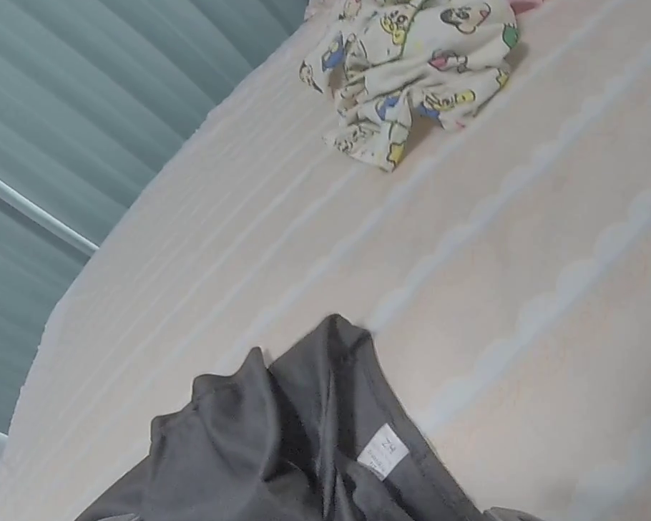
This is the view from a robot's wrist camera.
The depth of pixel (265,363) is 26.8 centimeters.
In this photo, of pixel (423,469) and pixel (64,434), the one closer to the camera is pixel (423,469).
Seen from the camera, pixel (184,416) lies at a depth of 25.9 centimeters.
The camera is separated from pixel (417,169) by 29.8 centimeters.
Pixel (423,469) lies at a distance from pixel (64,434) of about 59.3 centimeters.
The estimated depth of pixel (207,174) from the camera is 72.0 centimeters.
A string stretched from pixel (184,416) to pixel (207,174) would measure 56.0 centimeters.
